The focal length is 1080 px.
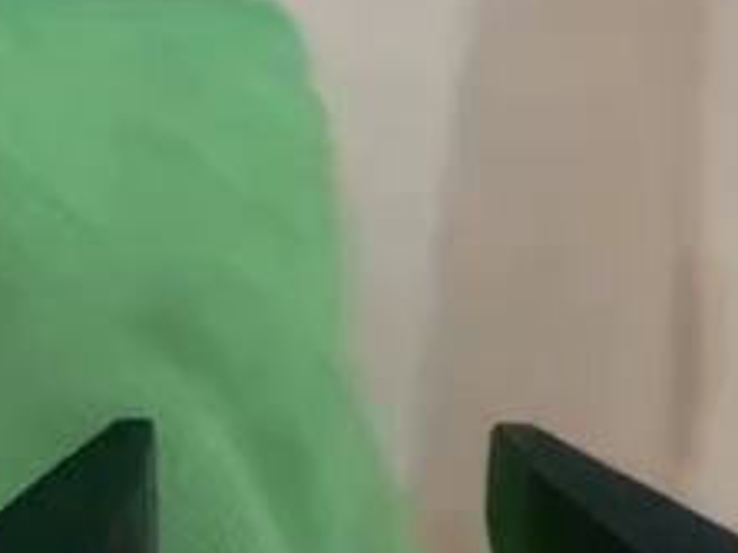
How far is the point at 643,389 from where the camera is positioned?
0.682ft

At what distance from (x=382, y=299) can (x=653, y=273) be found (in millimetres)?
55

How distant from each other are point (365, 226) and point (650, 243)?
0.057 metres

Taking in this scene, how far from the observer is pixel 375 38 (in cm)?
21.7

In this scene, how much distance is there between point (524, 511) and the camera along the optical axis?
10.1cm

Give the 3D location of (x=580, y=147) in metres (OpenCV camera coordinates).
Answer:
(0.041, -0.025, 0.221)

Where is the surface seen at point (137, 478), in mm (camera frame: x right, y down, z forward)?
(-20, 17, 91)

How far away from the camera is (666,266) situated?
21.8 cm

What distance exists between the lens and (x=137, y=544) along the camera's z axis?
88 mm

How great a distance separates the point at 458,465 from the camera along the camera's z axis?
193 millimetres

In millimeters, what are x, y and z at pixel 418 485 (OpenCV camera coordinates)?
(8, 36, 189)

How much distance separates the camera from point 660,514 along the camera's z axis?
0.086m

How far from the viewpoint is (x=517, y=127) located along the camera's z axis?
0.219 m

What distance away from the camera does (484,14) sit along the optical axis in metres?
0.226
